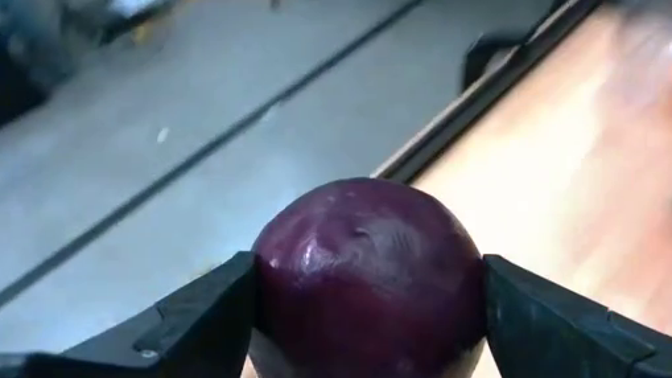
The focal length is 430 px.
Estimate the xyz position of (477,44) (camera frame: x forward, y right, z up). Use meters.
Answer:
(0.466, 0.153, 0.156)

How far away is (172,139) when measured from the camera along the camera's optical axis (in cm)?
194.4

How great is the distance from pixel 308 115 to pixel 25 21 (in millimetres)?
1806

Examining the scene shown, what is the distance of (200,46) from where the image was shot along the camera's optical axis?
2478 mm

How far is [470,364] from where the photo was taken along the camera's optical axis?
95 mm

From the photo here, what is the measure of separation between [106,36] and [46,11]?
33.2cm

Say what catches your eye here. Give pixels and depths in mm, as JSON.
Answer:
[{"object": "round dark purple fruit", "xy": [367, 294], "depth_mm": 87}]

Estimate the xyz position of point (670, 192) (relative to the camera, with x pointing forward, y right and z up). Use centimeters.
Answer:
(33.9, 26.5, -0.3)

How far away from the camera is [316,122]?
73.16 inches

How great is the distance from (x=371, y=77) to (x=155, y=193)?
1.088 metres

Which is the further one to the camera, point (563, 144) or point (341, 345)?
point (563, 144)

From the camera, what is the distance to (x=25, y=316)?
1421 mm

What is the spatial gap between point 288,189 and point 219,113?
649 mm

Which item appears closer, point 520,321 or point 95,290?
point 520,321

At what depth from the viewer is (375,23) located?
234.3cm

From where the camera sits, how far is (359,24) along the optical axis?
7.724 feet

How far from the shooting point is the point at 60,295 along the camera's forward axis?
1.458m

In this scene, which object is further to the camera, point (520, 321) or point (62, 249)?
point (62, 249)
